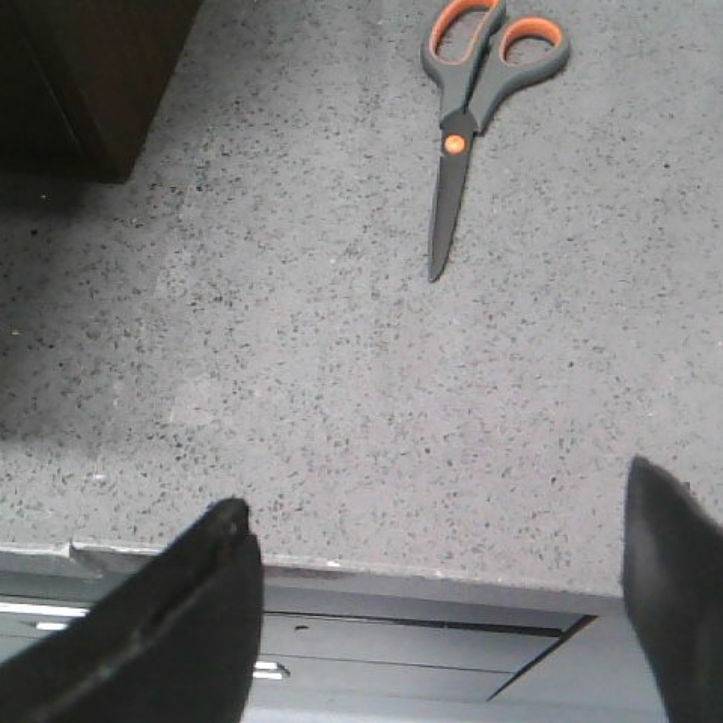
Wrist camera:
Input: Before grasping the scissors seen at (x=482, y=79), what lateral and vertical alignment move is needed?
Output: Right: 2.1cm, up: 6.4cm.
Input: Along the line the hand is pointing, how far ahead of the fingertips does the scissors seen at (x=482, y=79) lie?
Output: 31.7cm.
